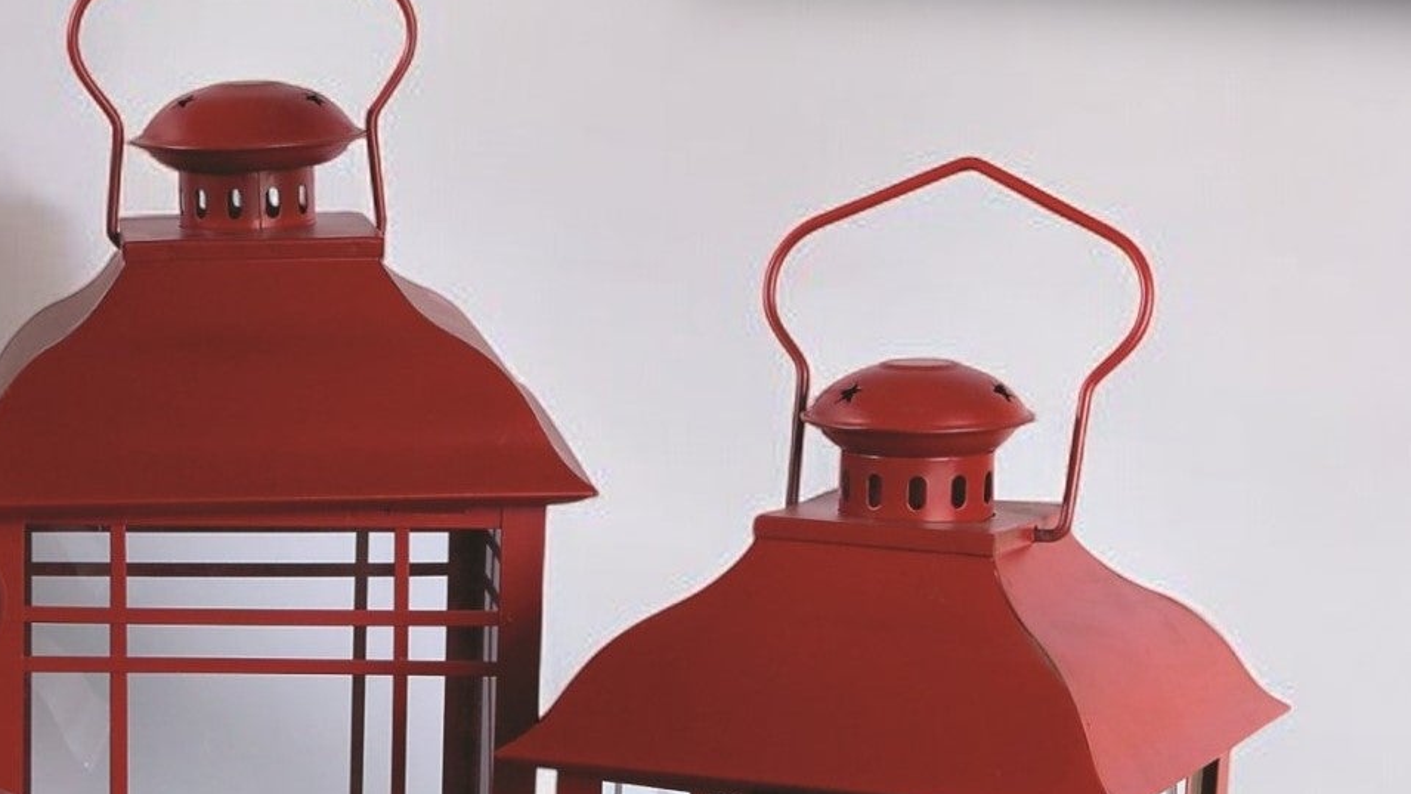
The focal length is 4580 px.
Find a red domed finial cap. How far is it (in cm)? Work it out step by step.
Location: (919, 438)
Edge pixels: (813, 428), (1021, 428)
Size in the image = 1021 - 813 = 208 px
True size ≈ 6.0 cm
Depth = focal length * true size / size in the image = 4580 * 6.0 / 208 = 132.1 cm
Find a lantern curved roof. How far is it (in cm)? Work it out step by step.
Location: (909, 673)
Edge pixels: (506, 750), (1272, 695)
Size in the image = sqrt((1272 - 506)^2 + (750 - 695)^2) = 768 px
True size ≈ 21.9 cm
Depth = focal length * true size / size in the image = 4580 * 21.9 / 768 = 130.6 cm
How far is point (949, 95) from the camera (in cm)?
173.6
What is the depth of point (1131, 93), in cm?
171.7
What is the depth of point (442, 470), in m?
1.415
